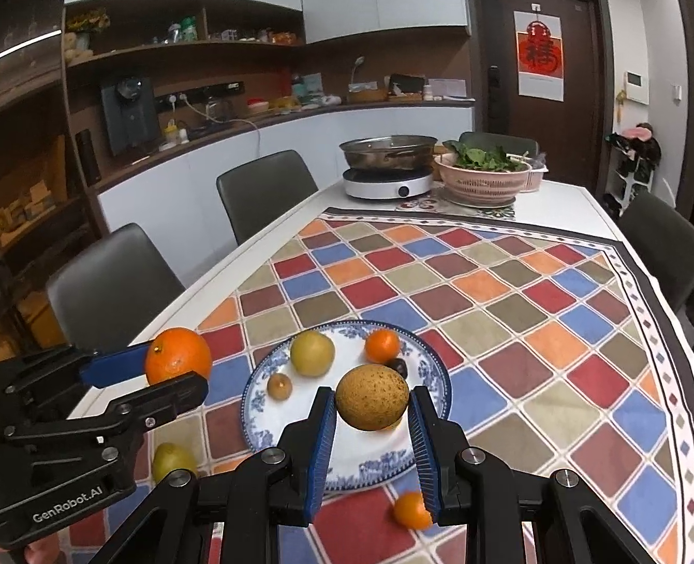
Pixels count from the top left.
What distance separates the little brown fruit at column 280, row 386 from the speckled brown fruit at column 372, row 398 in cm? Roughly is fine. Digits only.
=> 23
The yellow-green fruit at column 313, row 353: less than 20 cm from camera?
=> no
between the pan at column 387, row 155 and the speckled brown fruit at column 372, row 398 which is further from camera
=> pan
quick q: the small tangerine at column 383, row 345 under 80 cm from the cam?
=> yes
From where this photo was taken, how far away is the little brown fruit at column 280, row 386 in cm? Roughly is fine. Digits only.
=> 31
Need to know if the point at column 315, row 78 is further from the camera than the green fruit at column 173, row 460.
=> yes
